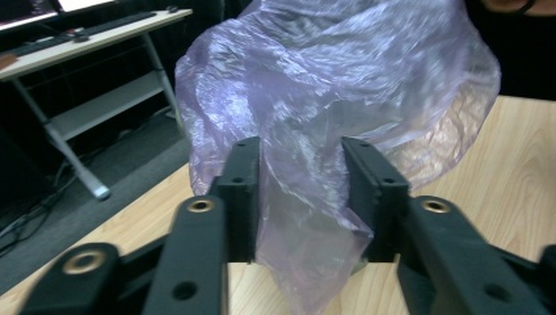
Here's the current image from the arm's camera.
> Estimate the camera's range to the spot at x=454, y=38.
roughly 15.5 cm
> How distant is the spot at x=464, y=66 from the spot at x=264, y=78?
roughly 10.5 cm
> Which one is closer to the lens, the spot at x=464, y=66 or the spot at x=258, y=139, in this image?
the spot at x=258, y=139
> The spot at x=307, y=15 from the spot at x=302, y=159, distance?
roughly 10.6 cm
> nearer the camera? the spot at x=155, y=117 or the spot at x=264, y=78
the spot at x=264, y=78
> what is distance between the spot at x=258, y=139 and the spot at x=454, y=38
roughly 13.0 cm
> Work out how far the spot at x=307, y=15 is from the camera's viewpoint.
roughly 17.0 cm
> Find the depth of the spot at x=302, y=159.
roughly 10.8 cm
